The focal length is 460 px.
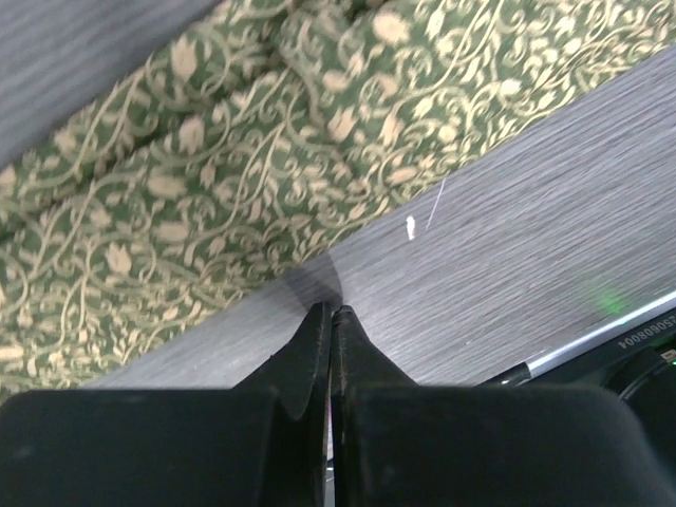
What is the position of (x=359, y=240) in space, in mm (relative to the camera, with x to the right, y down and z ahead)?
(6, -4, 137)

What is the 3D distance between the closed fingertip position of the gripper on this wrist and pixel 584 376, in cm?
12.8

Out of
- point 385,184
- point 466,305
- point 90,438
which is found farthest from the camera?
point 466,305

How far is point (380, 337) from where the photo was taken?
164mm

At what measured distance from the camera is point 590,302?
18.4cm

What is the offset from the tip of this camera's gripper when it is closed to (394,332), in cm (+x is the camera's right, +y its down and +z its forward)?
(2.3, 0.8, 1.5)

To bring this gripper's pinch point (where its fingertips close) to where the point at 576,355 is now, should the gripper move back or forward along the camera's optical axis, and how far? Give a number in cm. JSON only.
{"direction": "forward", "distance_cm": 5.5}

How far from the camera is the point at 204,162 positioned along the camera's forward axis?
10.3 cm

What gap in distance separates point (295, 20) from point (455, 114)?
4.1 cm

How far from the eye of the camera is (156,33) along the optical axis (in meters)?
0.094

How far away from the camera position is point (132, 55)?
0.313 ft

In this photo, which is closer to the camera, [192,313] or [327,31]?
[327,31]

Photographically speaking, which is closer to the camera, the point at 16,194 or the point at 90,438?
the point at 90,438

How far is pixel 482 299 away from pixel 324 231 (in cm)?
7.5

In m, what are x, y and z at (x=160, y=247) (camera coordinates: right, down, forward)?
(-0.043, -0.001, 0.109)

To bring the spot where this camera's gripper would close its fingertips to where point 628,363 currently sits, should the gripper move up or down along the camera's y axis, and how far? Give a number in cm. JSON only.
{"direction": "down", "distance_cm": 2.9}

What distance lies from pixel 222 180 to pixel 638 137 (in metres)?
0.128

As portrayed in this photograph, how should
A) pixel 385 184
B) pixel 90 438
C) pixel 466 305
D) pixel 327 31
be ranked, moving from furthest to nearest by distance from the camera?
pixel 466 305, pixel 385 184, pixel 327 31, pixel 90 438

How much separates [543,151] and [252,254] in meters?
0.090

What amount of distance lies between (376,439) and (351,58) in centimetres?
7.9

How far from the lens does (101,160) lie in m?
0.103

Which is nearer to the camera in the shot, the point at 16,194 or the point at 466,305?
the point at 16,194

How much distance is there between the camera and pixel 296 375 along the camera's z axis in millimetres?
86

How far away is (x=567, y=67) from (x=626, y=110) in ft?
0.129

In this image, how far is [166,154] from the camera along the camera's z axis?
0.100 meters

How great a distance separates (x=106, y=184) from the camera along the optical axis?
0.100 metres

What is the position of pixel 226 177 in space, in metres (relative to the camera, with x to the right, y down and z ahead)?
(-0.026, -0.017, 0.106)
